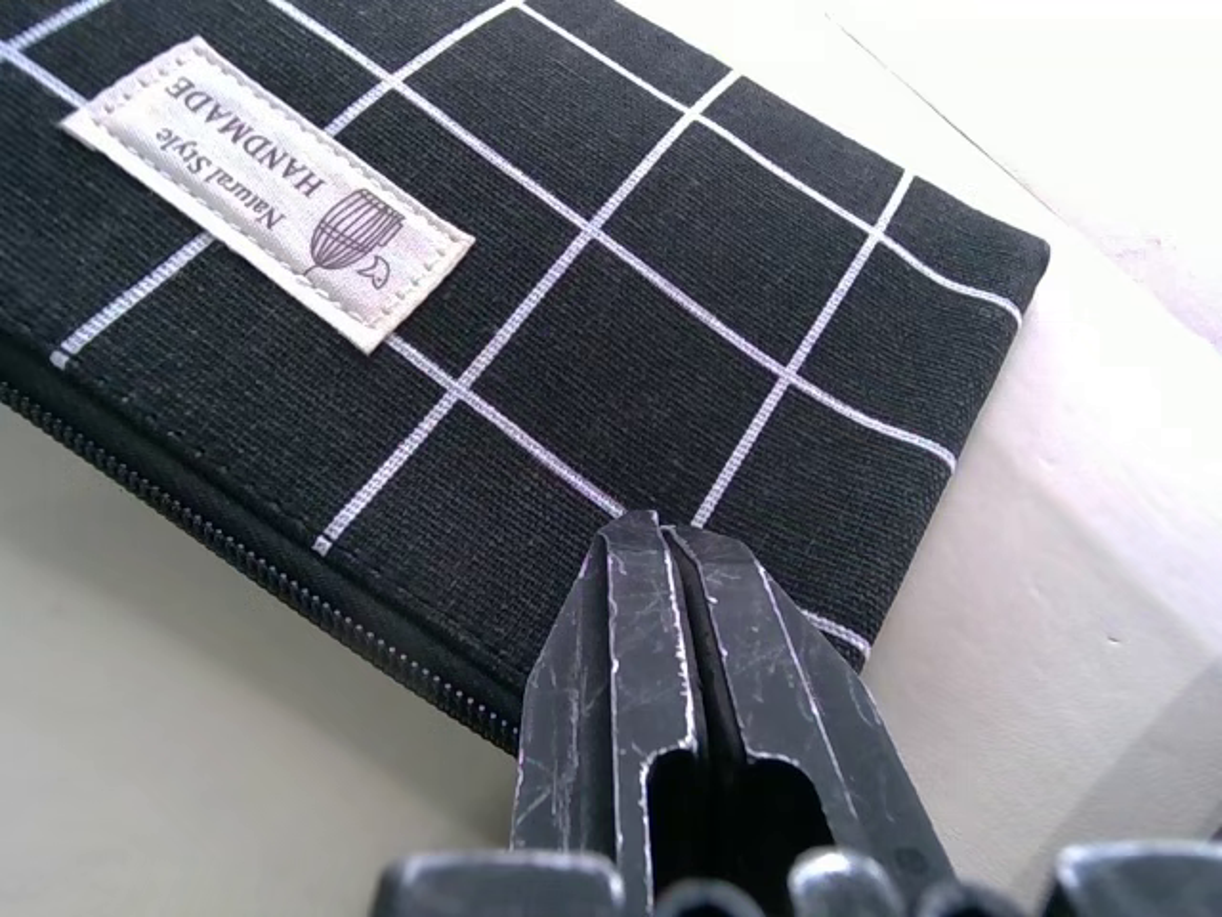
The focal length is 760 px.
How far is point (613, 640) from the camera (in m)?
0.067
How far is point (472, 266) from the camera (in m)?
0.115
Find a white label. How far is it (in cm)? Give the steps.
Position in the image: (268, 190)
Edge pixels: (123, 76), (424, 299)
Size in the image = sqrt((424 - 123)**2 + (299 - 76)**2) = 375 px
True size ~ 5.8 cm
Depth = focal length * true size / size in the image = 760 * 5.8 / 375 = 11.8 cm
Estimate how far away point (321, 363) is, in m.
0.102
